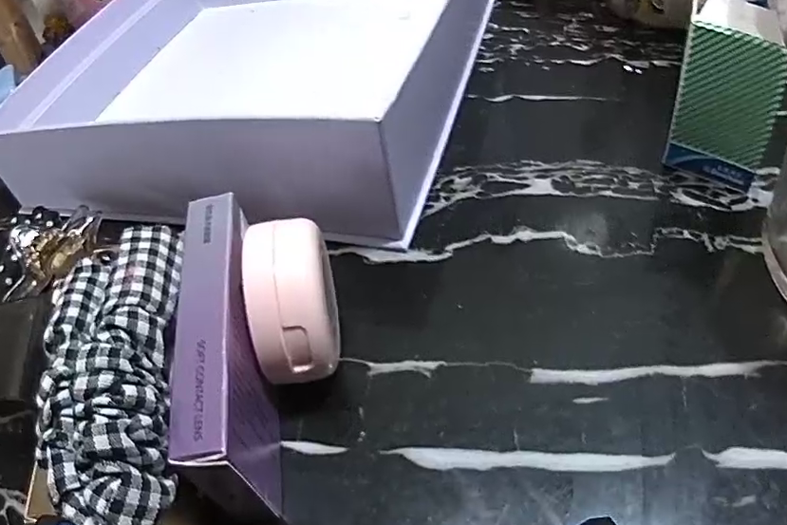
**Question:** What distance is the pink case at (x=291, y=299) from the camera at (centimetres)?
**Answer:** 15.7 centimetres

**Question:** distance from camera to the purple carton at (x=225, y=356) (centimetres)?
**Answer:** 14.3 centimetres

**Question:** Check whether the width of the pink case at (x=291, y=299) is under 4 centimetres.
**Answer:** Yes

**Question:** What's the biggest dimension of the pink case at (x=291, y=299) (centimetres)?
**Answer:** 4.7 centimetres

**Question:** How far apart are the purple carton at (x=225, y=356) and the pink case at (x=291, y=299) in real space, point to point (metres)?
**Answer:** 0.026 metres

